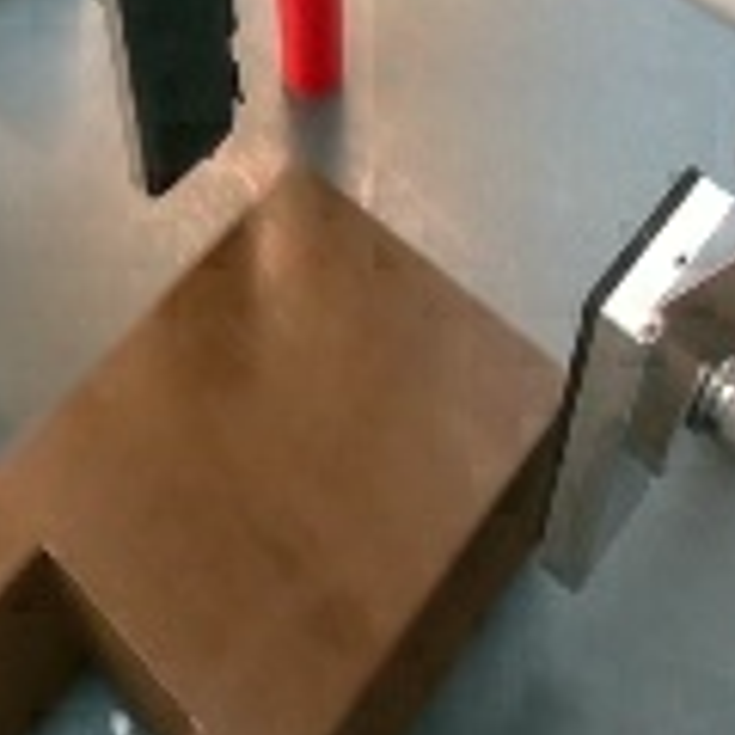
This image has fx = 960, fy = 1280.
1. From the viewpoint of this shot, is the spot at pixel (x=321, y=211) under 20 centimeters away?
Yes
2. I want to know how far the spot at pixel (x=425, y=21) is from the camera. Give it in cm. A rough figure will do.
About 25 centimeters
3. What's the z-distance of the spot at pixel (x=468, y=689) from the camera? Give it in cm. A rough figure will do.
About 16 centimeters
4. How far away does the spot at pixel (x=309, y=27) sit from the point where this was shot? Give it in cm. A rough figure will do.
About 22 centimeters
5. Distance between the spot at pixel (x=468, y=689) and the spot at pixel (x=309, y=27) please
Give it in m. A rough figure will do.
About 0.12 meters
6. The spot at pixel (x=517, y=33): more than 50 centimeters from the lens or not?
No
